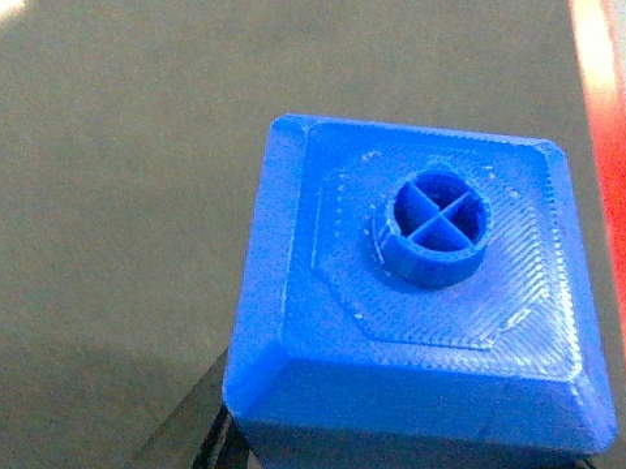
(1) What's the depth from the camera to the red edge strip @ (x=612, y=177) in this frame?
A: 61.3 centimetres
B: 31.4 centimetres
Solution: B
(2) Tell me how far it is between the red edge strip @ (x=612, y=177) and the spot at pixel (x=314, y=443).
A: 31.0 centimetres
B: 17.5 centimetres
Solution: A
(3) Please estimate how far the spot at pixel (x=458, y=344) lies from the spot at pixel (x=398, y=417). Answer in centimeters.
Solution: 1.2 centimetres
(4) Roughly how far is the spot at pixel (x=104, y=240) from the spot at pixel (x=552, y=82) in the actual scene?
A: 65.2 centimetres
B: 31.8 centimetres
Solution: B
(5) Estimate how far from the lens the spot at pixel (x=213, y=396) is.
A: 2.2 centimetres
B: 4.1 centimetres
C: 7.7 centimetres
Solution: C
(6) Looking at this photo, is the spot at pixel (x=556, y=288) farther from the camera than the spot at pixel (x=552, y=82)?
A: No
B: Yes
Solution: A
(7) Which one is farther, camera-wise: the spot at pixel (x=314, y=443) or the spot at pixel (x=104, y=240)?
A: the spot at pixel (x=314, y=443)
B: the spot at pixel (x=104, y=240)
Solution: B
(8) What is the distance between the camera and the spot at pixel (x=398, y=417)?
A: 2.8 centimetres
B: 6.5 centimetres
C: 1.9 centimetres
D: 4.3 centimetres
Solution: B
